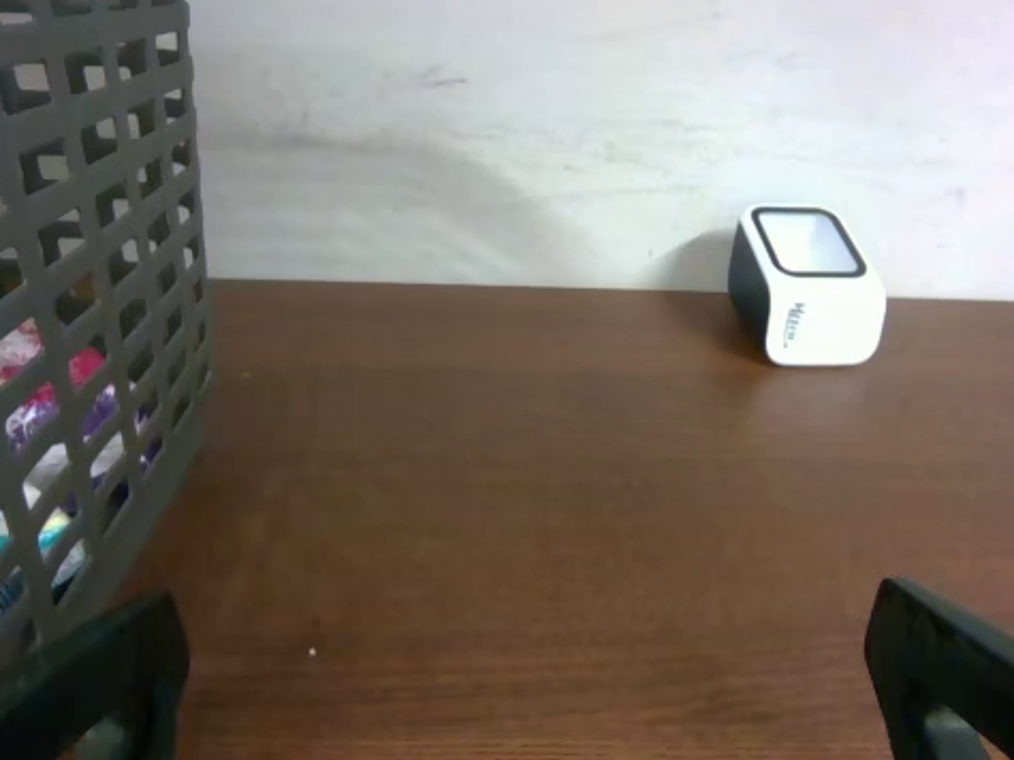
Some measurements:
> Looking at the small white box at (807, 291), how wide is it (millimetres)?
That'd be about 118 mm.
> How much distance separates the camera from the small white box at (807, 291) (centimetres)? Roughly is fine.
Around 50 cm.
